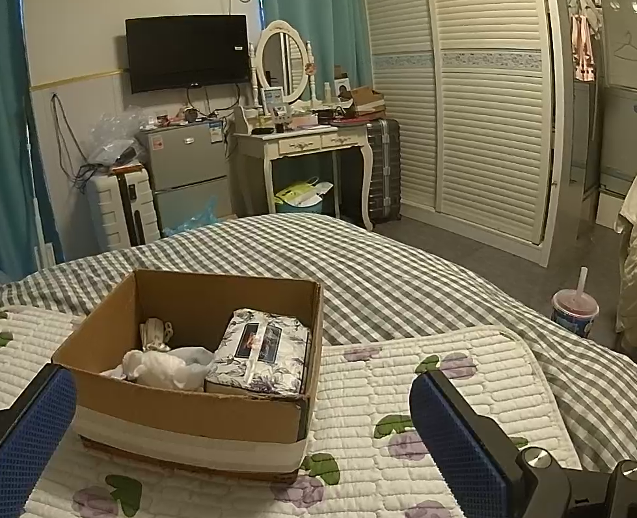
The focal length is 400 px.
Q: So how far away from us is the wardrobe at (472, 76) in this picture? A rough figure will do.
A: 208 centimeters
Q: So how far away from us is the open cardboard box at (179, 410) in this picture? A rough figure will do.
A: 27 centimeters
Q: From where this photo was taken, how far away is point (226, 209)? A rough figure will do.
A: 209 centimeters
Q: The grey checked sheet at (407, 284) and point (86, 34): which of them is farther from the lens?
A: point (86, 34)
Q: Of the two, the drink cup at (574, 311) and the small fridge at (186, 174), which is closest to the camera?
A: the drink cup
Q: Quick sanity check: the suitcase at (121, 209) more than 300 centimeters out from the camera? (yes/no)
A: no
